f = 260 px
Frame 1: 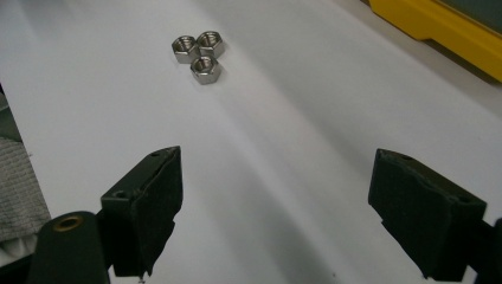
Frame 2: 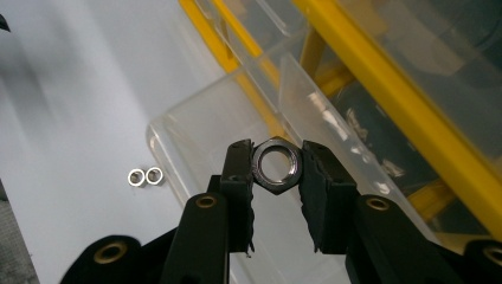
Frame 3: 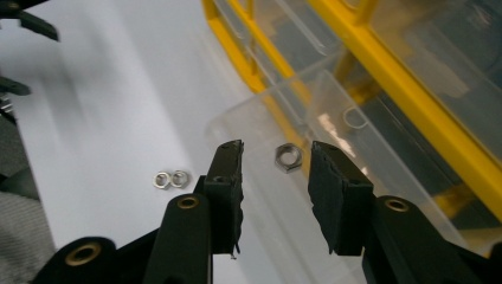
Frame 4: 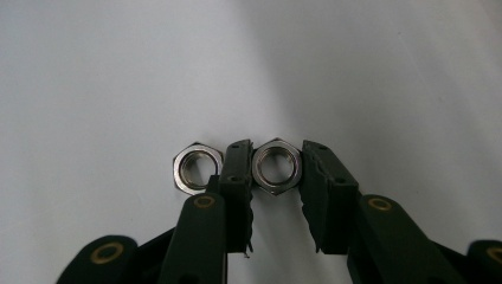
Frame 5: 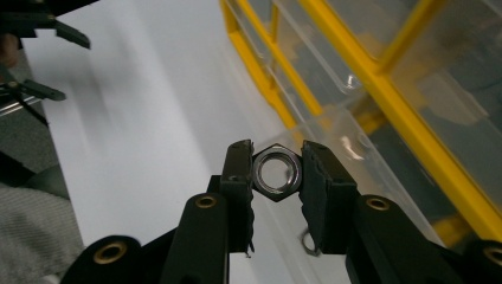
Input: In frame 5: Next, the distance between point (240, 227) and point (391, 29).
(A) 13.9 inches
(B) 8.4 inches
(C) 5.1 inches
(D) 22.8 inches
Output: (C)
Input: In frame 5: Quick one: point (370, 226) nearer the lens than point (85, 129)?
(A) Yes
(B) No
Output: (A)
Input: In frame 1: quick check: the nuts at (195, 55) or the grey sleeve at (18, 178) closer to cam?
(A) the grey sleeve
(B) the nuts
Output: (B)
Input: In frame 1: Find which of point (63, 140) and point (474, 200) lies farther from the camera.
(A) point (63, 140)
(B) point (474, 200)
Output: (A)
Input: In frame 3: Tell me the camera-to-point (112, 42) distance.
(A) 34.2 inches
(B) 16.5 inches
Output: (B)
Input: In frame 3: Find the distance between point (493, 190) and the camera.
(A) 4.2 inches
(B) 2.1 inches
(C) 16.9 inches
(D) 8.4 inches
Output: (A)
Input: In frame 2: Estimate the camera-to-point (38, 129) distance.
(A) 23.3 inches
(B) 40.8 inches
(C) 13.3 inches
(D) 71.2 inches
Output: (C)
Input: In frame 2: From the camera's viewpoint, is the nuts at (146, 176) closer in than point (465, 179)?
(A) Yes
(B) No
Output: (B)
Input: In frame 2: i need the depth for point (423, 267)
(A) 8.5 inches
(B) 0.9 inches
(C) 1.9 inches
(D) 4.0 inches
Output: (C)
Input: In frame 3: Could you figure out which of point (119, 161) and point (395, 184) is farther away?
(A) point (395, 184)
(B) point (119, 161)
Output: (B)
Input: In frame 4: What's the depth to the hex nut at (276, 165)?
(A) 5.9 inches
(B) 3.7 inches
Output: (B)
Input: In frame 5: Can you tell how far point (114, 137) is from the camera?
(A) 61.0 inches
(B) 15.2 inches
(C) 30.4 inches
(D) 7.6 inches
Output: (B)
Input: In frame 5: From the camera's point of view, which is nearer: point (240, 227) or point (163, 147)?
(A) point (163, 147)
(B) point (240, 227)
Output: (B)
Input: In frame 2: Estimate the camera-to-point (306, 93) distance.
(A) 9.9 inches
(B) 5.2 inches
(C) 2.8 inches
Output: (B)
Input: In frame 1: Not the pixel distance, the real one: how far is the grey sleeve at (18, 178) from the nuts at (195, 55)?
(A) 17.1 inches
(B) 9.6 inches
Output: (B)
